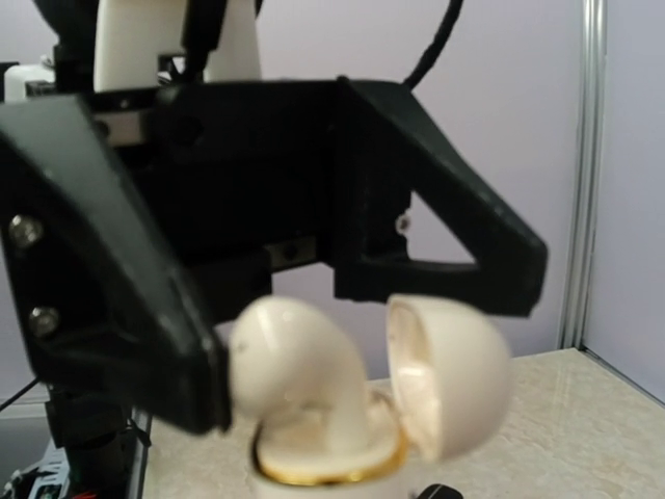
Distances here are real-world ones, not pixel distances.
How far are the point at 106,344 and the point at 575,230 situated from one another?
904 millimetres

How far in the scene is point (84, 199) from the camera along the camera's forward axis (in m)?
0.084

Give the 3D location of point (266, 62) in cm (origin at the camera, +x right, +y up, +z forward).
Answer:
(-8.3, 25.4, 69.6)

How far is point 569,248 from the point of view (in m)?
0.886

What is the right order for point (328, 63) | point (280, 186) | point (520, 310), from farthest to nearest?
point (328, 63)
point (280, 186)
point (520, 310)

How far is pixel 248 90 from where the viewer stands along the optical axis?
134 mm

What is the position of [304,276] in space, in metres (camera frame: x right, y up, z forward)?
(-0.033, -0.039, 0.789)

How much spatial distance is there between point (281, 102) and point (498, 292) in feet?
0.247

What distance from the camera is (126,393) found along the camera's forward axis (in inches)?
3.52

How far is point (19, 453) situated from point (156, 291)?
0.699 m

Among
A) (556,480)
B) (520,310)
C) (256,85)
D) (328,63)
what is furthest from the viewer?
(328,63)

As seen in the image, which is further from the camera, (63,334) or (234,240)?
(234,240)

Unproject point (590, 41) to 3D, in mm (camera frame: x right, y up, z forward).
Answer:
(433, 343, 784)

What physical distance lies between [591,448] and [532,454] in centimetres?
8.1

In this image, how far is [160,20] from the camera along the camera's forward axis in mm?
139

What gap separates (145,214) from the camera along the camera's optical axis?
0.278 ft

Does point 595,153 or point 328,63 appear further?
point 595,153

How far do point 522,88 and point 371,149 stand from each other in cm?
75.3

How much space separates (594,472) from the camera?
55.6cm

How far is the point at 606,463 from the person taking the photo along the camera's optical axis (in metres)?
0.569

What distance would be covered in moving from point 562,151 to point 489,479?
551 mm

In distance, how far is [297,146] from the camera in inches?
5.80
